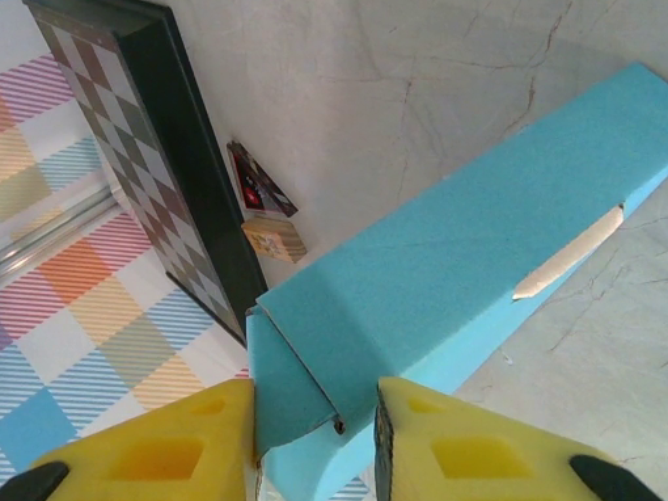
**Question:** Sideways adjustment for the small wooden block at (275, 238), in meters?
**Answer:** 0.03 meters left

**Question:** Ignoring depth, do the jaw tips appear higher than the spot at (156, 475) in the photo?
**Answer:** Yes

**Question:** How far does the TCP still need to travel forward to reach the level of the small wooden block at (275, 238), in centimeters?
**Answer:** Roughly 27 centimeters

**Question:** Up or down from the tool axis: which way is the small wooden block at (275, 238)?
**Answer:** Down

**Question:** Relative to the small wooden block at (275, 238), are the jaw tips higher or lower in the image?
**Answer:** Lower

